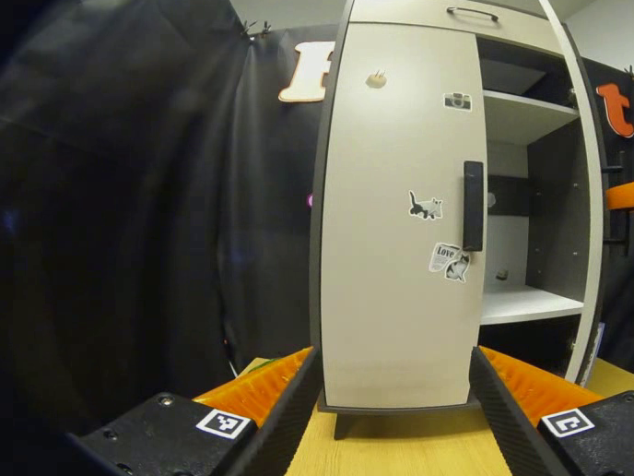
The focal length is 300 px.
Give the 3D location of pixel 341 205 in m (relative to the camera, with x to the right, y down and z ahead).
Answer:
(0.034, -0.052, 0.414)

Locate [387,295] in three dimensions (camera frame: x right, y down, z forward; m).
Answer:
(0.099, 0.096, 0.412)

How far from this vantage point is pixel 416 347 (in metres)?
0.410

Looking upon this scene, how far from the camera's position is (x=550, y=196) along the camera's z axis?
0.512 metres

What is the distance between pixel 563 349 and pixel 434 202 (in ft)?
1.510

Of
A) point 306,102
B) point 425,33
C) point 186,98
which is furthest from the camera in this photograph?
point 306,102

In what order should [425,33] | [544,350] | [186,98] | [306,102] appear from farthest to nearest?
1. [306,102]
2. [186,98]
3. [544,350]
4. [425,33]

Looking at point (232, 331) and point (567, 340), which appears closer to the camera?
point (567, 340)

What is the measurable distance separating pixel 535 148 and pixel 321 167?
22.67 inches

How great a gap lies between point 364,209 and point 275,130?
1.885ft

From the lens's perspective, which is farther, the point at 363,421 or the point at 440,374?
the point at 363,421

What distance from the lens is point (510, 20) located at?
13.73 inches

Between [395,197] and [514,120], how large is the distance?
1.230ft

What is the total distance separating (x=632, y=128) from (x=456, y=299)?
1.003 metres

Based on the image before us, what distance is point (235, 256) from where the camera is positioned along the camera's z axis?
892 millimetres

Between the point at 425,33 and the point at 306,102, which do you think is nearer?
the point at 425,33

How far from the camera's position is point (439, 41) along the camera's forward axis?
1.250 ft

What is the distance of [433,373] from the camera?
16.09 inches

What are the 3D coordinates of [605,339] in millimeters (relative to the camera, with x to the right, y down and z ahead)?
(980, 456, 607)

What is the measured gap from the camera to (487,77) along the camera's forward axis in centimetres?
53.7

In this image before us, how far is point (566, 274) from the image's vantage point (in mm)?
451

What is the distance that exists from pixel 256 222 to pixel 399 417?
70.1 centimetres

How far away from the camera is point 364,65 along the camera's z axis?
1.322 ft
